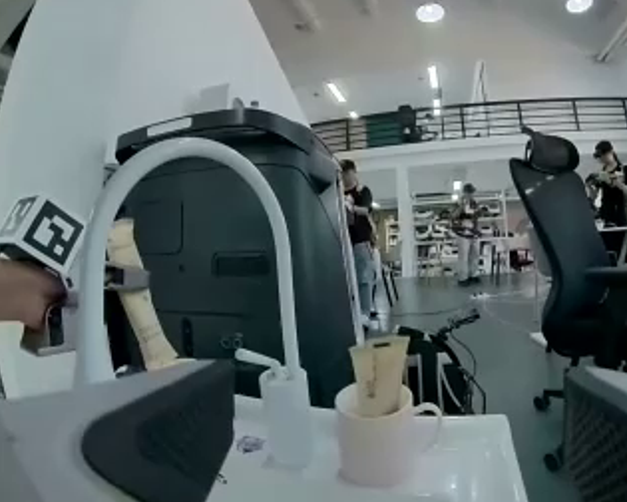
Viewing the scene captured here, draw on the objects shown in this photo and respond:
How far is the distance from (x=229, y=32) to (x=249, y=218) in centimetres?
247.4

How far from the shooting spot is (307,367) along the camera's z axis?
2.060 ft

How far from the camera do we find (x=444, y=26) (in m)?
4.320

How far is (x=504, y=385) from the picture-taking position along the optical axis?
1.206 metres

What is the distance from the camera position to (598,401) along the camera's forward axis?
47mm

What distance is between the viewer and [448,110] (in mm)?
4952

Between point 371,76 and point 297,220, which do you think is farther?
point 371,76

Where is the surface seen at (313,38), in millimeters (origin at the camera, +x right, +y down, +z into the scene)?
(-203, -4213, 5305)

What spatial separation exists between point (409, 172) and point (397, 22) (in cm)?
293.2

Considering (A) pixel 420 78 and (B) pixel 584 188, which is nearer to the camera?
(B) pixel 584 188

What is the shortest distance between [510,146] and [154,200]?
5.588 m

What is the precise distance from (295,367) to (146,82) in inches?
75.95

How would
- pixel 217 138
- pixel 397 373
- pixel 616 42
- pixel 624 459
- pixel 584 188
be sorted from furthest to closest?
pixel 616 42
pixel 584 188
pixel 217 138
pixel 397 373
pixel 624 459

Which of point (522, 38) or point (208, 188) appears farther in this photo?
point (522, 38)

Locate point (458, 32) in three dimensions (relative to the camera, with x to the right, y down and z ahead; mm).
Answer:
(2478, -4081, 4276)

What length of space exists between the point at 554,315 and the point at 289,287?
2.722 feet

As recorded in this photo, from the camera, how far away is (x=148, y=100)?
1628mm

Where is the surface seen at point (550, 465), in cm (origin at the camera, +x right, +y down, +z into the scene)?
(64.7, 67.1, 61.5)

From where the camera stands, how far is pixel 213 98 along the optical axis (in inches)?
77.14

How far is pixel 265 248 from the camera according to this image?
625 mm

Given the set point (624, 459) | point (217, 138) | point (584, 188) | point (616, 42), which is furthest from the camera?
point (616, 42)

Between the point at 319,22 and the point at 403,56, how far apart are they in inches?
72.93

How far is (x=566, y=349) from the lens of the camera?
2.254 feet
